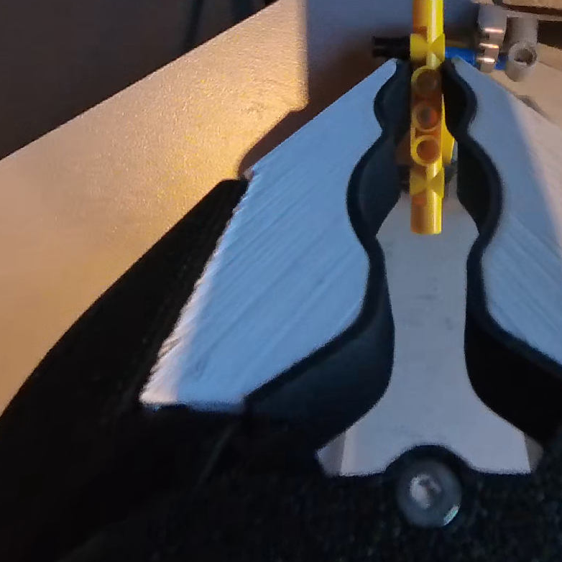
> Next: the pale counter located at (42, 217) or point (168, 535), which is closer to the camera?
point (168, 535)
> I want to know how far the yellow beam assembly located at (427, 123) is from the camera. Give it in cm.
about 13.2 centimetres
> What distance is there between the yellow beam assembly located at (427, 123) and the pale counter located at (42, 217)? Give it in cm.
about 10.7 centimetres
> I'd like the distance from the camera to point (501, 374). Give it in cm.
about 7.3 centimetres
